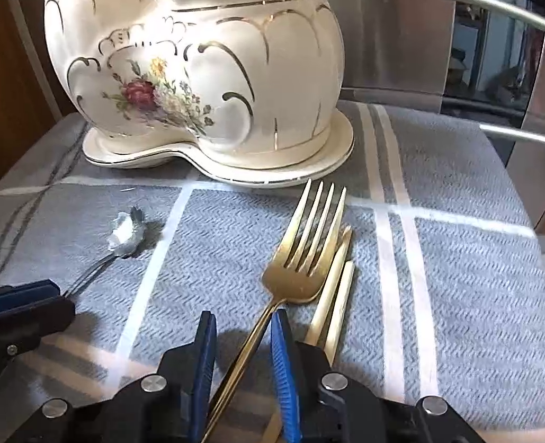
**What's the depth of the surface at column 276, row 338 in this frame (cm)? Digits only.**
10.6

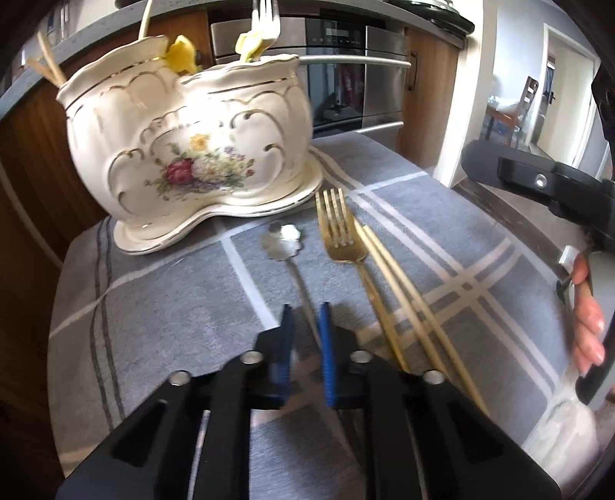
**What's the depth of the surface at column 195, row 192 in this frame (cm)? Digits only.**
14.4

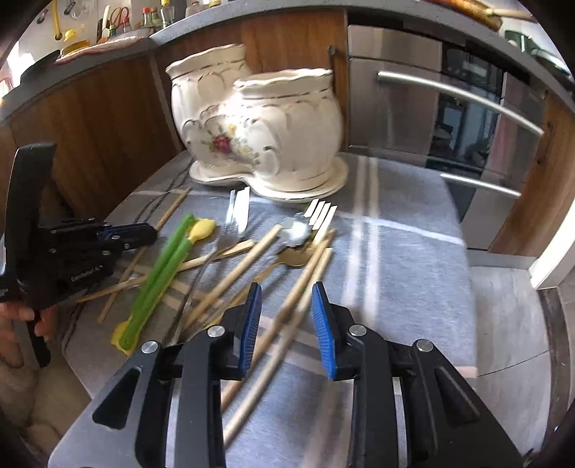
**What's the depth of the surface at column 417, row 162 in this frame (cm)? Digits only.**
45.4

